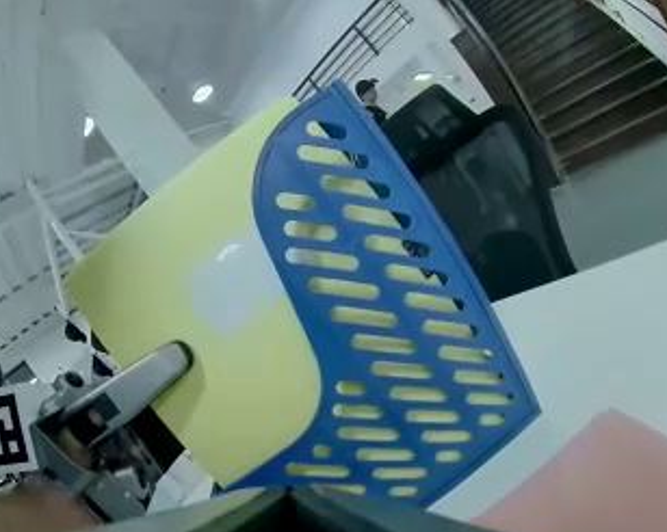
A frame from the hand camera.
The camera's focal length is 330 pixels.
deeper object, the spot at (451, 74) vs the spot at (505, 427):
the spot at (451, 74)
less depth (the spot at (377, 167) vs the spot at (449, 200)):
the spot at (377, 167)
Euclidean the spot at (273, 264)–the spot at (219, 349):
0.070 m
range to the spot at (219, 349):
0.211 m
distance the spot at (505, 427) to the spot at (451, 74):
6.192 m
distance from camera to the spot at (414, 457):
0.210 m
distance from the spot at (377, 167) to the spot at (449, 200):
0.704 m
